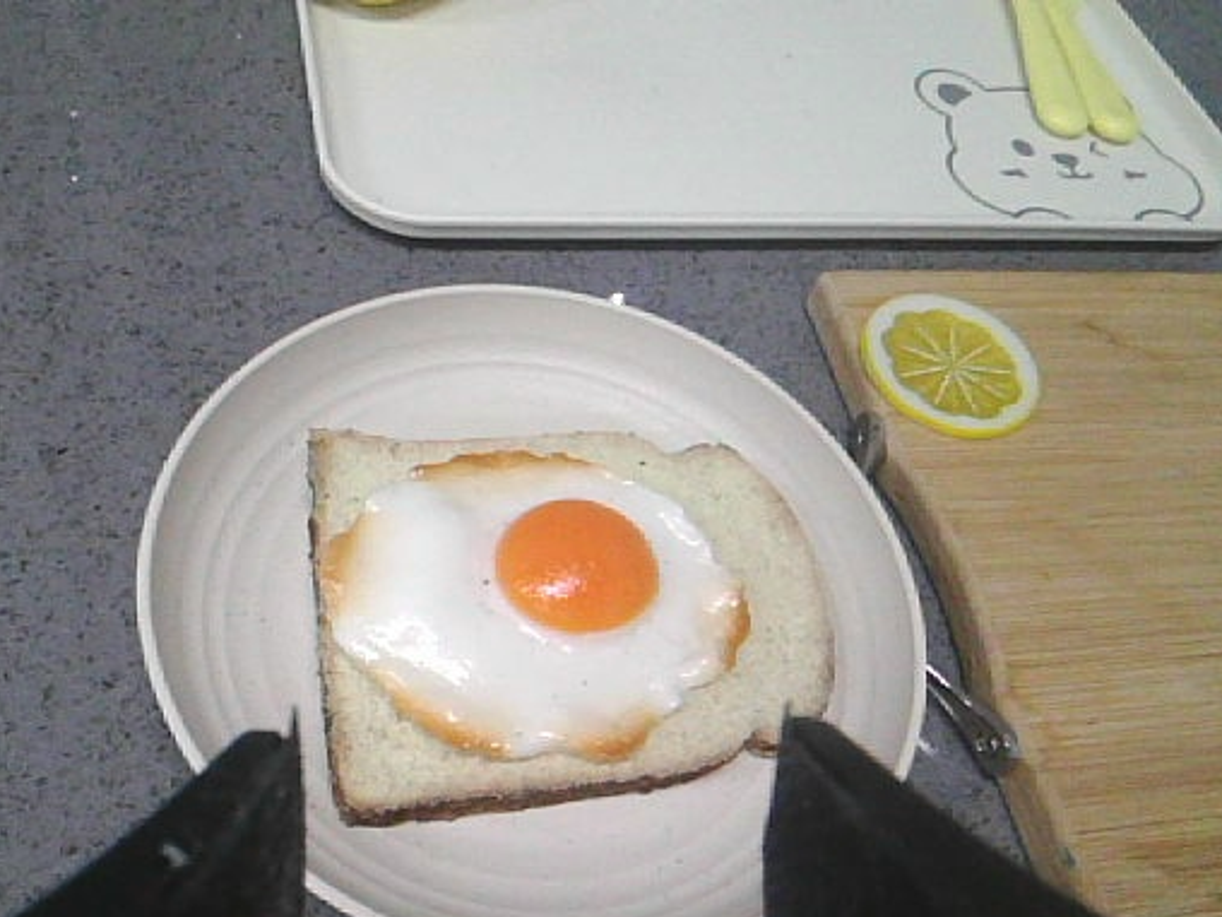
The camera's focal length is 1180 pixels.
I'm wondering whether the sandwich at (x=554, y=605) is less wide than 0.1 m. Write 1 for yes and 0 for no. 0
